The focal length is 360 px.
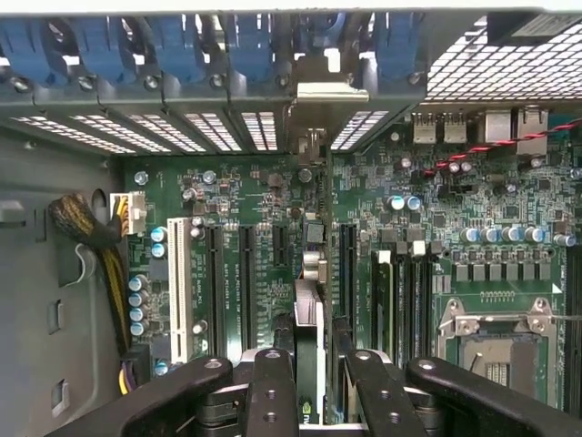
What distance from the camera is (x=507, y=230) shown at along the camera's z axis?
21.6 centimetres

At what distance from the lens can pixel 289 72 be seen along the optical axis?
0.111m

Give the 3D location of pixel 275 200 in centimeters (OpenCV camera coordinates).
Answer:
(-0.9, -1.4, 22.0)

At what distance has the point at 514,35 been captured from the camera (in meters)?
0.089

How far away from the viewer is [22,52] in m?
0.096

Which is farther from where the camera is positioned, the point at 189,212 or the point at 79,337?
the point at 189,212

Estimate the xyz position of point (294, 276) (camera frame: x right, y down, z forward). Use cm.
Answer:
(0.3, 3.3, 22.2)

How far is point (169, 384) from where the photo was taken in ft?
0.294

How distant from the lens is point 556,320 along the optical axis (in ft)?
0.725

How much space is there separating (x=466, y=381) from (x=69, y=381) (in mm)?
177

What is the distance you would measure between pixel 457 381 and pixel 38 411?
16.7 cm

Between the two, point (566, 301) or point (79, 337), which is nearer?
point (79, 337)

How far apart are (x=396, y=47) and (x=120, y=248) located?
0.620 ft

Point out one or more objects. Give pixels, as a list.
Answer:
- gpu (310,314)

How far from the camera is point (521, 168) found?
219 mm

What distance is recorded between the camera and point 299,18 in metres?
0.100

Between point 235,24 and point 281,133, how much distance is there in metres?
0.071

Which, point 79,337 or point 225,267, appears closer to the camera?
point 79,337
